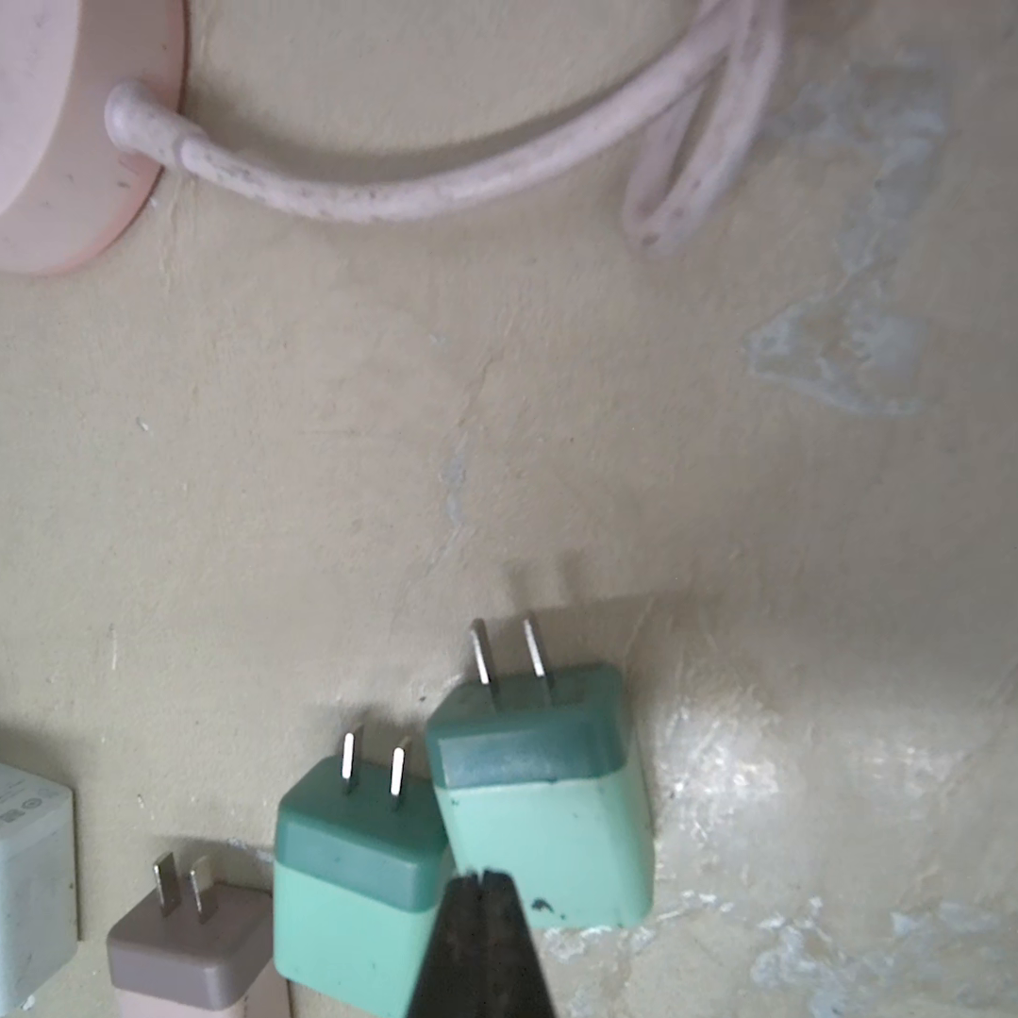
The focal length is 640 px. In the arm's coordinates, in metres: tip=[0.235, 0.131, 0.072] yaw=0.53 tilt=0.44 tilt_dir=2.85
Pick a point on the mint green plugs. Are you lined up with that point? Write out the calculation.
Mint green plugs: pixel (547, 823)
Going straight down, the gripper lands at: (530, 817)
Gap right in the picture ≈ 0.003 m
Gap up in the picture ≈ -0.001 m
Picture right, in the arm's axes = (cos(yaw), sin(yaw)) = (cos(0.53), sin(0.53)) = (0.863, 0.506)
Picture up, in the arm's axes = (-sin(yaw), cos(yaw)) = (-0.506, 0.863)
Move = gap right × picture right + gap up × picture up = 0.003 × (0.863, 0.506) + (-0.001) × (-0.506, 0.863) = (0.003, 0.001) m
Goal = tip + move = (0.235, 0.131) + (0.003, 0.001) = (0.238, 0.132) m
Distance to move = √(0.003² + 0.001²) = 0.003 m
Lined up (within 0.02 m)? 0.003 < 0.02, so yes
